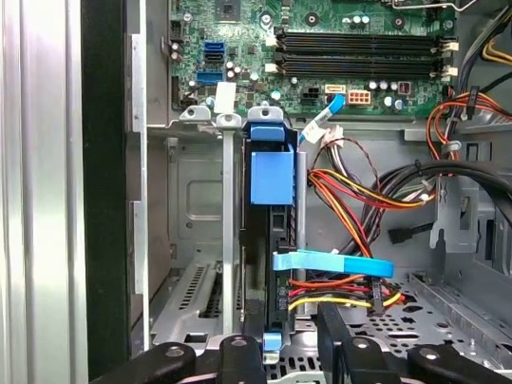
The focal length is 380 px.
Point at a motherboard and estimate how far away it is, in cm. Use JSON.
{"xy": [290, 21], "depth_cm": 32.0}
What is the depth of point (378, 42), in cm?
31.9
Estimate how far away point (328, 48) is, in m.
0.317
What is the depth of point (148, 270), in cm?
17.8
